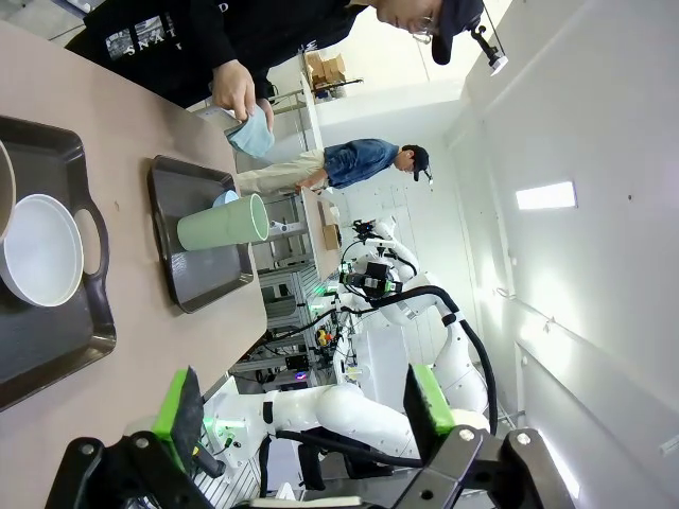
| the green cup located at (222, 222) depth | 659 mm. |
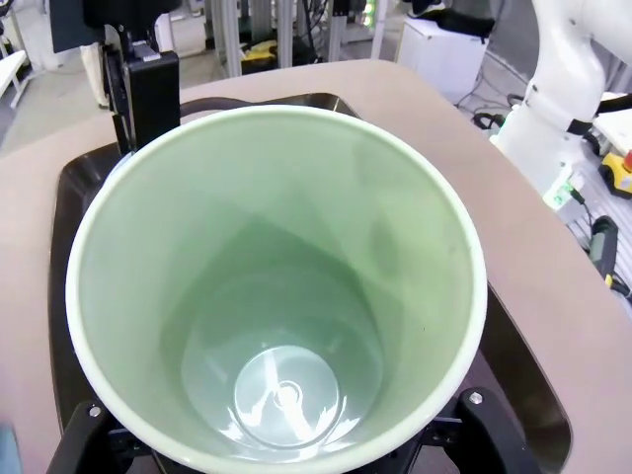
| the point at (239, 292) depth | 146 mm. |
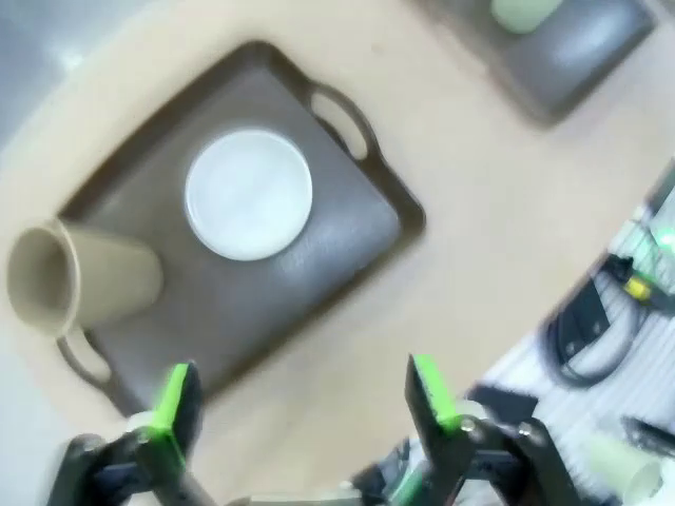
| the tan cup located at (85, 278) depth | 224 mm. |
